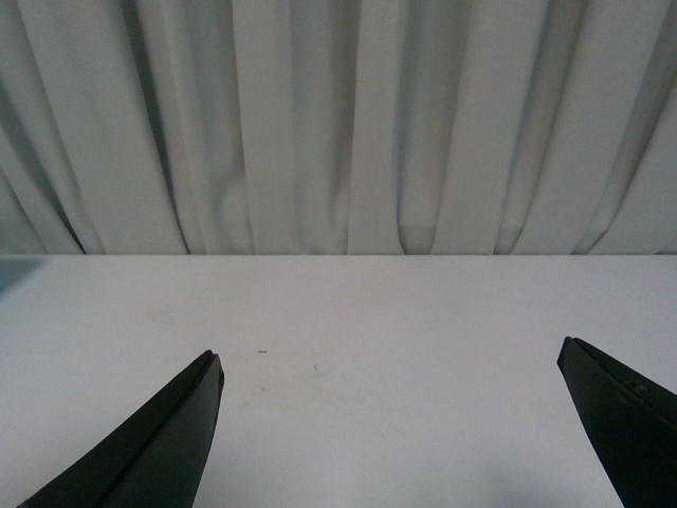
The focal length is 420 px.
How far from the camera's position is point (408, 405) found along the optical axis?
1.339 ft

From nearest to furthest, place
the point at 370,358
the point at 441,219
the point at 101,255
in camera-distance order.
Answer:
the point at 370,358 → the point at 441,219 → the point at 101,255

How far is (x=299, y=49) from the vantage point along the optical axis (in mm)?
477

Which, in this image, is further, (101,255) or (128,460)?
(101,255)

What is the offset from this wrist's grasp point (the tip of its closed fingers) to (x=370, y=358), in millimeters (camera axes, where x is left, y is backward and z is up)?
(-27, -363, -87)

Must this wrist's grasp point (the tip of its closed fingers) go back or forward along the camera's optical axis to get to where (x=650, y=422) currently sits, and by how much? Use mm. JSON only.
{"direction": "back", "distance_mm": 27}

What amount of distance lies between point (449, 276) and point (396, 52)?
1.045ft

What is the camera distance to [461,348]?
478 millimetres

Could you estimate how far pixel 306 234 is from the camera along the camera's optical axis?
61.9 centimetres

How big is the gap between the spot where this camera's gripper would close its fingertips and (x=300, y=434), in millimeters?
316

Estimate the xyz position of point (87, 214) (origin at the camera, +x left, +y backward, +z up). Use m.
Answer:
(0.374, -0.621, 0.067)

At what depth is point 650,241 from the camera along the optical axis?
0.605m

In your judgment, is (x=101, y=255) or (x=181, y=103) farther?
(x=101, y=255)

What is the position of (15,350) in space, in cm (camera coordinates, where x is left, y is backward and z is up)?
(37.4, -48.3, -10.6)

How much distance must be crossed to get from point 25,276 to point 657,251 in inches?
37.26

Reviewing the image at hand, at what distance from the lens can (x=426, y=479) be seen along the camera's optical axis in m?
0.344

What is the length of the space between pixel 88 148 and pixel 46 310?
223 millimetres

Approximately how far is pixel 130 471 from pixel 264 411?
36.1cm

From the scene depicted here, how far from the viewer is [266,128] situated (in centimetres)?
52.8

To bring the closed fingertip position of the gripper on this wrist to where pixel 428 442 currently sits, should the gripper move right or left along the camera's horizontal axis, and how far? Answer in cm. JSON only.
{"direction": "right", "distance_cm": 7.2}

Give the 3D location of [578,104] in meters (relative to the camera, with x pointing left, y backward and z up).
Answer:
(-0.285, -0.498, 0.185)

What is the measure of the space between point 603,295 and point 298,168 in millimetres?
454

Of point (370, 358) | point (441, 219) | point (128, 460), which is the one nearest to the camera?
point (128, 460)

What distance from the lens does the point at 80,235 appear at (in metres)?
0.638

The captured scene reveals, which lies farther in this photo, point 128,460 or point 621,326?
point 621,326

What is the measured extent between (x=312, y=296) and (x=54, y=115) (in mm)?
408

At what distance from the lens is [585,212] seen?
0.579 metres
